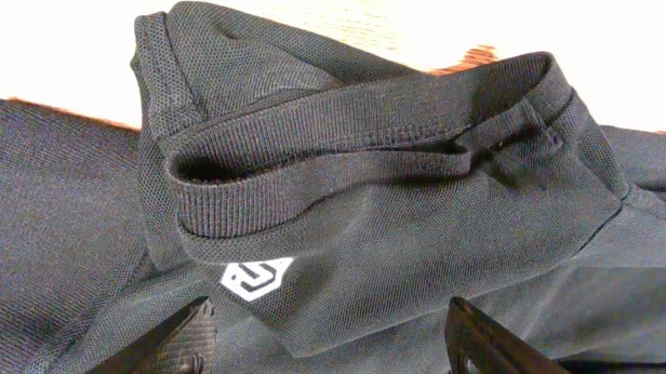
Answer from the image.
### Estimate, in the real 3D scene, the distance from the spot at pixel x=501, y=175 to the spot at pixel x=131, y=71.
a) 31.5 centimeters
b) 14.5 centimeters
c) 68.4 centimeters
b) 14.5 centimeters

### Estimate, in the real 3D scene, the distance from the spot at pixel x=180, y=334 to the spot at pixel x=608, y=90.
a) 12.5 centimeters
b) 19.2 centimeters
b) 19.2 centimeters

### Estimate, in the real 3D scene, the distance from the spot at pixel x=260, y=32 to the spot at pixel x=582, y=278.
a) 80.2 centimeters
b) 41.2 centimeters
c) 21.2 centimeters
c) 21.2 centimeters

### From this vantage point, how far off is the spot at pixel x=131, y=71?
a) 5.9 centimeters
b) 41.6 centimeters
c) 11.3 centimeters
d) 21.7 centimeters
c) 11.3 centimeters

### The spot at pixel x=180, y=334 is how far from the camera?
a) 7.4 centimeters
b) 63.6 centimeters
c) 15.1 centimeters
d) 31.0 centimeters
a) 7.4 centimeters

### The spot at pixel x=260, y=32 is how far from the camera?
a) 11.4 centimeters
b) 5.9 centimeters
a) 11.4 centimeters

